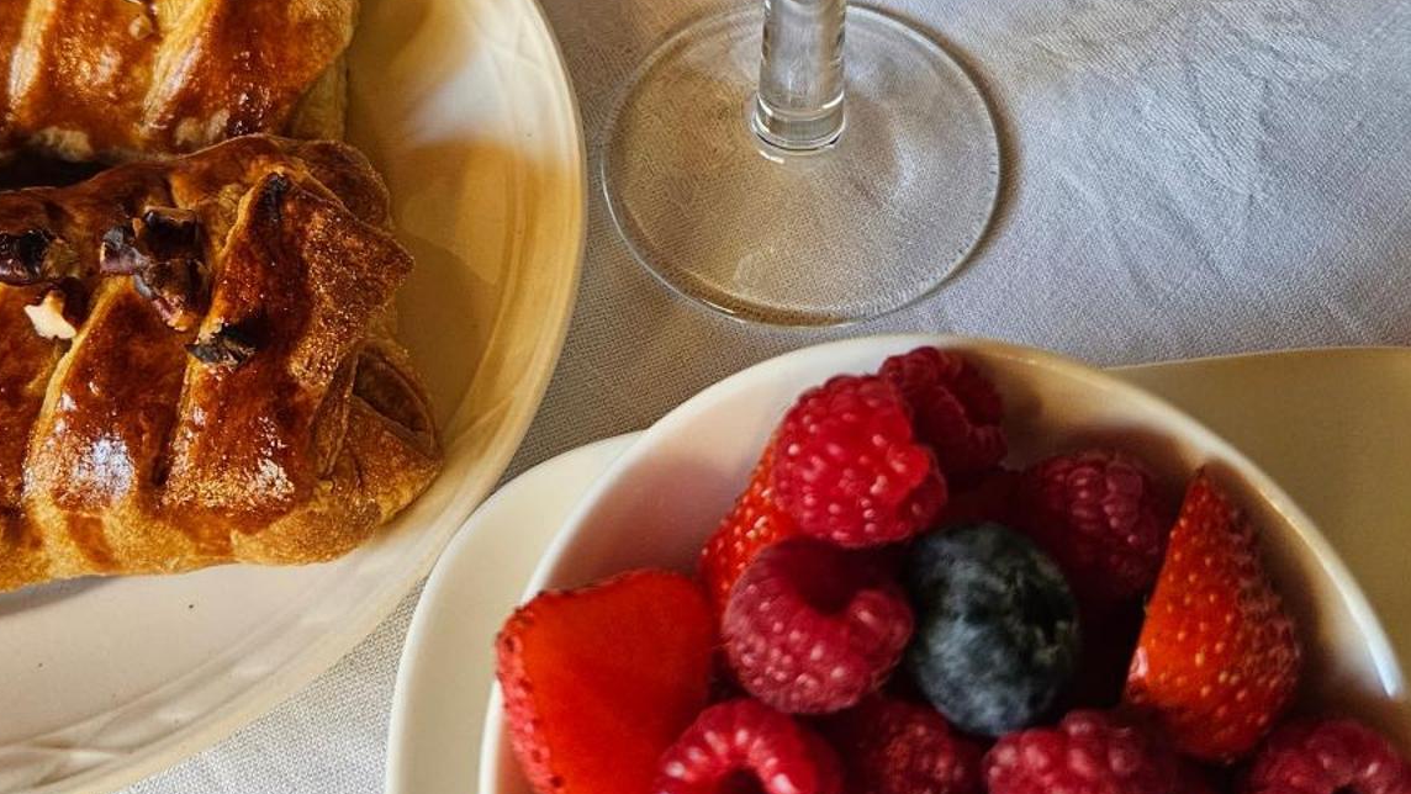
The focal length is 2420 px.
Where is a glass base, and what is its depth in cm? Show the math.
Position in the image: (813, 197)
Opposite edges: (601, 173), (1000, 178)
Size in pixels = sqrt((1000 - 601)^2 + (178 - 173)^2) = 399 px
True size ≈ 6.7 cm
Distance from the camera = focal length * true size / size in pixels = 2420 * 6.7 / 399 = 40.6 cm
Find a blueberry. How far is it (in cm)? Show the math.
Position in the image: (988, 629)
Opposite edges: (963, 525), (1015, 728)
Size in pixels = sqrt((1015 - 963)^2 + (728 - 525)^2) = 210 px
True size ≈ 2.4 cm
Distance from the camera = focal length * true size / size in pixels = 2420 * 2.4 / 210 = 27.7 cm
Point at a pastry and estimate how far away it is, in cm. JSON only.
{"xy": [26, 387], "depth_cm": 35.1}
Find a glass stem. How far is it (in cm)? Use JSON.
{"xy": [803, 49], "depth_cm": 40.2}
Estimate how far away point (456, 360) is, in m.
0.368
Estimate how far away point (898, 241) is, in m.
0.395
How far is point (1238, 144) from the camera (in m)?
0.396
